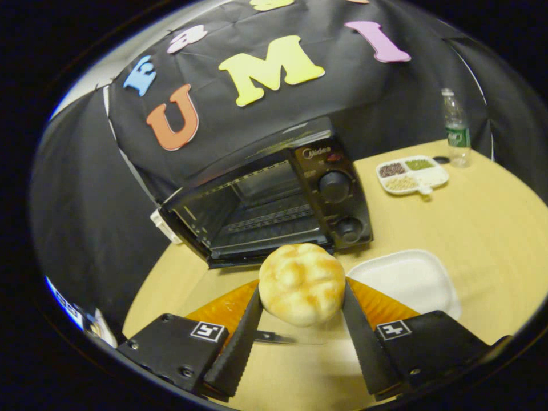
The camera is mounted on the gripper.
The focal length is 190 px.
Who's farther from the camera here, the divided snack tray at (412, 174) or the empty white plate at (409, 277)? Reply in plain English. From the camera's viewpoint, the farther of the divided snack tray at (412, 174) and the empty white plate at (409, 277) is the divided snack tray.
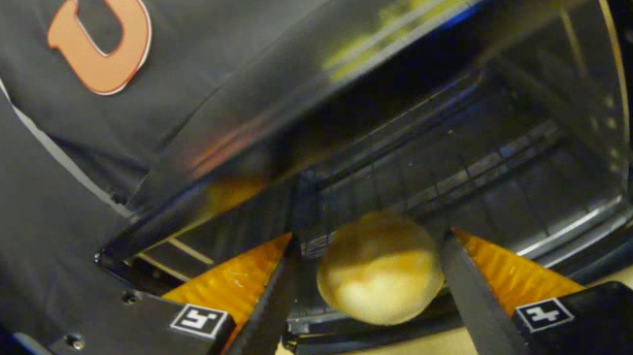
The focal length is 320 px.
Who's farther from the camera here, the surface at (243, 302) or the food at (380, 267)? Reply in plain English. From the camera's viewpoint, the farther of the surface at (243, 302) and the food at (380, 267) is the food at (380, 267).
